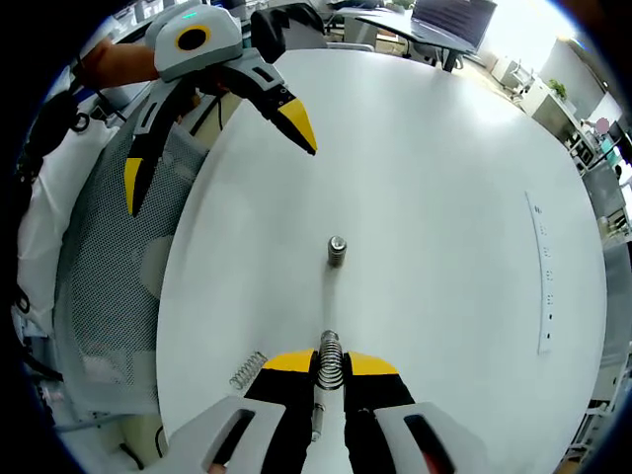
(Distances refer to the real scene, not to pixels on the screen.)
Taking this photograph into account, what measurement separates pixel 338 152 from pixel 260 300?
213 mm

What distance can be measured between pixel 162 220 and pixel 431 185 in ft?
1.278

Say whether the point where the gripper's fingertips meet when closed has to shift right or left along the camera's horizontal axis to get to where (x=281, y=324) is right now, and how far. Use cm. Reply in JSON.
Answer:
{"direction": "left", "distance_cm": 5.0}

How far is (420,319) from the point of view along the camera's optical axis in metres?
0.202

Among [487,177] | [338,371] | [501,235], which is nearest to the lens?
[338,371]

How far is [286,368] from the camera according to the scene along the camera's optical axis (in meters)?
0.082

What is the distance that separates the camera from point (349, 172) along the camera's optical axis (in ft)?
0.829

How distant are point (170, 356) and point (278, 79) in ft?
1.080

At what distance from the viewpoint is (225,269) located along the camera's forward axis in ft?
0.725

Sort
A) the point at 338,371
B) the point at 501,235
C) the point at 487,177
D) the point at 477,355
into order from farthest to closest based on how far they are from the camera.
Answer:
the point at 487,177 → the point at 501,235 → the point at 477,355 → the point at 338,371

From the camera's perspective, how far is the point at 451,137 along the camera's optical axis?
27.7 cm

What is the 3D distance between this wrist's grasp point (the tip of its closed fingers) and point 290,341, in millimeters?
89

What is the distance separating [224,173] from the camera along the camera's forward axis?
0.259m

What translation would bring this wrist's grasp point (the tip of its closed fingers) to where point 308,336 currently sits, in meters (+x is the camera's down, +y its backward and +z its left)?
(0.024, -0.075, 0.022)

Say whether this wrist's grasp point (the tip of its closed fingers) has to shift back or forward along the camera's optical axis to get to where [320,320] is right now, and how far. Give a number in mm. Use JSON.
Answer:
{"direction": "forward", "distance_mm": 80}

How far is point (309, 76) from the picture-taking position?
332mm

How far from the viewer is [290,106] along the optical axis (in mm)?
134

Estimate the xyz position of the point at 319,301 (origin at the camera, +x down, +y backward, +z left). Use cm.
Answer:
(5.1, -21.0, 0.7)

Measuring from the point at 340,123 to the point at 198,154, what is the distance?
233mm

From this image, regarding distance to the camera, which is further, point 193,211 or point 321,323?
point 193,211

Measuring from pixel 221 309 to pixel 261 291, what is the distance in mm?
53

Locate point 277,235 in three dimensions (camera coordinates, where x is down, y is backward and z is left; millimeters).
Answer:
(-19, -231, 54)

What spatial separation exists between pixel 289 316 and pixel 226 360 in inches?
3.66

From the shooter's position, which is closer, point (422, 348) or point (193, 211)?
point (422, 348)

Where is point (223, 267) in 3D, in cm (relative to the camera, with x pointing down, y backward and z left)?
(1.7, -22.1, 11.8)

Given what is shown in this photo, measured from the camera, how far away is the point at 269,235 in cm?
23.1

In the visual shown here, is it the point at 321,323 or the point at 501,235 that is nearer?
the point at 321,323
